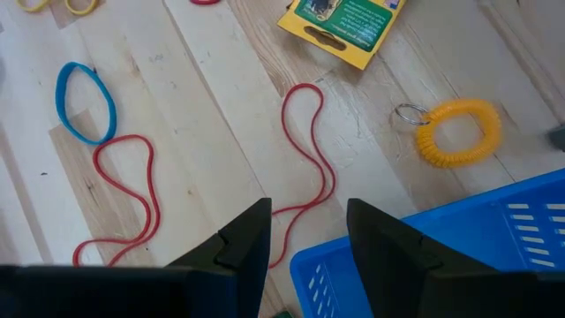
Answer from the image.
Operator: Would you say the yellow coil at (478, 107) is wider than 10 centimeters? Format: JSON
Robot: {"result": false}
